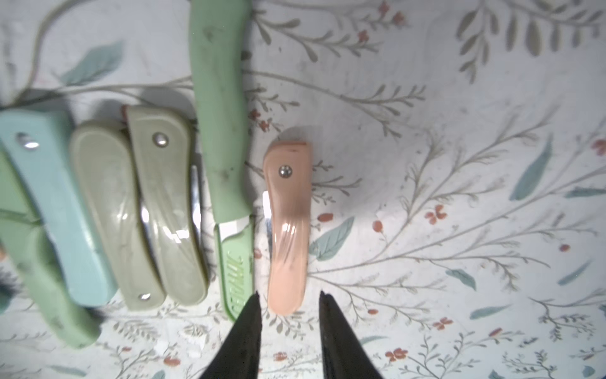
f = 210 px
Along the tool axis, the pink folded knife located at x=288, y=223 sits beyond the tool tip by 21mm.
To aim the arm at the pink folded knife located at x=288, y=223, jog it 4mm left and 28mm up.
